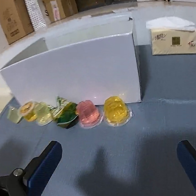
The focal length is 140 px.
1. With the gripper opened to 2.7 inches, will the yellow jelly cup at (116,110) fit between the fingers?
Yes.
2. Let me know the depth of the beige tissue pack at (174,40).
12.5 inches.
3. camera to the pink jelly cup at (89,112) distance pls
8.4 inches.
